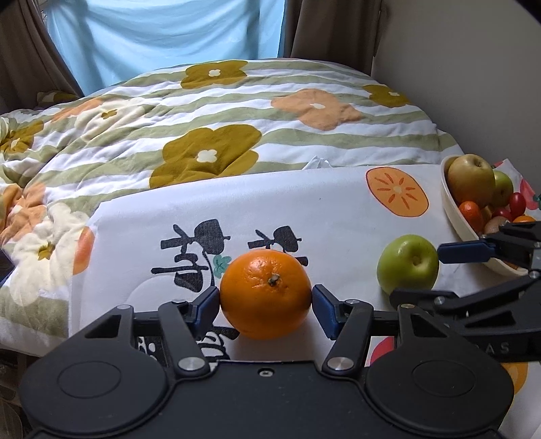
closer to camera (the white printed cloth located at (x=304, y=209) vs the spot at pixel (x=97, y=78)) - the white printed cloth located at (x=304, y=209)
Distance (the flowered quilt located at (x=202, y=128), the orange located at (x=265, y=293)) - 0.613 meters
the orange located at (x=265, y=293) or the flowered quilt located at (x=202, y=128) farther away - the flowered quilt
farther item, the spot at pixel (x=431, y=361) vs the spot at pixel (x=111, y=137) - the spot at pixel (x=111, y=137)
the spot at pixel (x=261, y=368) depth - 0.062 meters
lens-to-spot at pixel (x=214, y=49) distance - 1.097 meters
distance camera to the spot at pixel (x=457, y=253) - 0.166 meters
